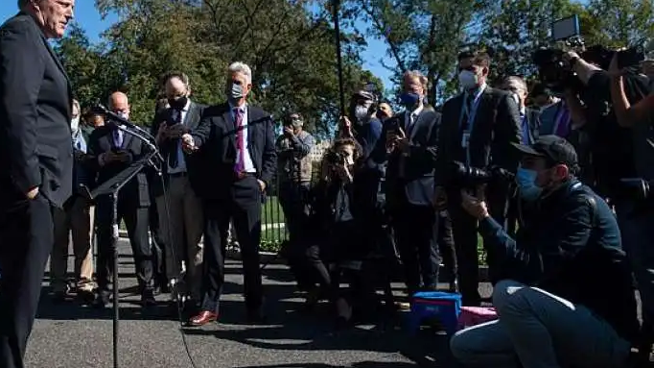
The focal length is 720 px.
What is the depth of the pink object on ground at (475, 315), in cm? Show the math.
Edges: (458, 317), (497, 317)
Physical size ≈ 25.8 cm
Apparent size = 497 − 458 = 39 px
Distance = focal length × physical size / apparent size = 720 × 25.8 / 39 = 476.3 cm
